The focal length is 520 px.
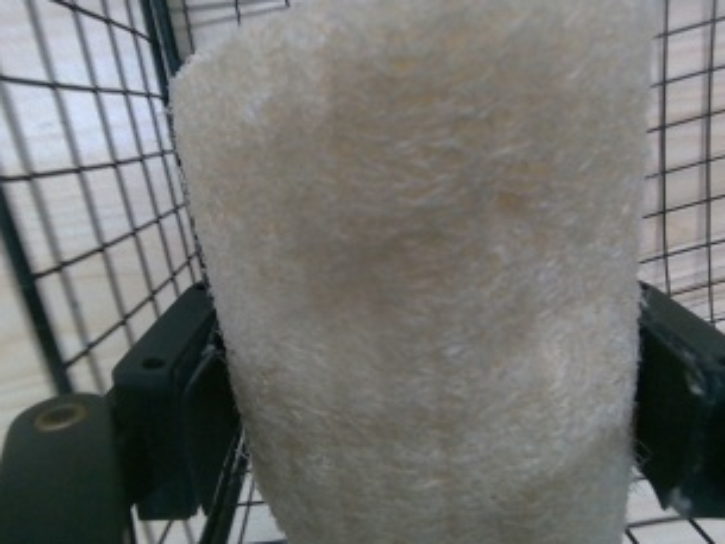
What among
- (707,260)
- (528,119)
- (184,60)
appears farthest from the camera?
(707,260)

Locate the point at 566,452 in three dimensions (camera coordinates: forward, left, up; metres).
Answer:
(0.064, -0.026, -0.023)

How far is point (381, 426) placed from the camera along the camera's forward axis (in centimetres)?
6.1

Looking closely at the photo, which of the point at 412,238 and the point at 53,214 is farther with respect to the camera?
the point at 53,214

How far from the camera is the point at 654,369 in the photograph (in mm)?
77

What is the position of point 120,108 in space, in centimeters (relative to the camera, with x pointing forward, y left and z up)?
(14.1, 6.6, 4.5)

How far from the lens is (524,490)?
6.4 cm

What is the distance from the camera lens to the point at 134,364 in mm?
69

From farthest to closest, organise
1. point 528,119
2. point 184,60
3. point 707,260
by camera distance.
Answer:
point 707,260 → point 184,60 → point 528,119

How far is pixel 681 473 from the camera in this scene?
0.071 m

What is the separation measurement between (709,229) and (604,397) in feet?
0.409

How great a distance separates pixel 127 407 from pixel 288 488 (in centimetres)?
2.4

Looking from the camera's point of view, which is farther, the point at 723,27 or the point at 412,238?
the point at 723,27

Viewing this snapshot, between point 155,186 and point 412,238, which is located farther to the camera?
point 155,186

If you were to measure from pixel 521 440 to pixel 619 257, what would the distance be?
0.081 feet

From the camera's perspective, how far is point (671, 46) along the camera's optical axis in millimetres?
144

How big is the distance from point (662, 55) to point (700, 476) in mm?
122

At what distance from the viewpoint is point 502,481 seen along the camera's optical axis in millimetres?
63

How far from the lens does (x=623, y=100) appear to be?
5.5 centimetres

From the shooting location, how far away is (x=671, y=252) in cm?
16.0

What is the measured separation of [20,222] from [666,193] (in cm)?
19.1

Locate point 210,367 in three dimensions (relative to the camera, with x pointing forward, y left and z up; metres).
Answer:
(0.077, 0.023, -0.014)
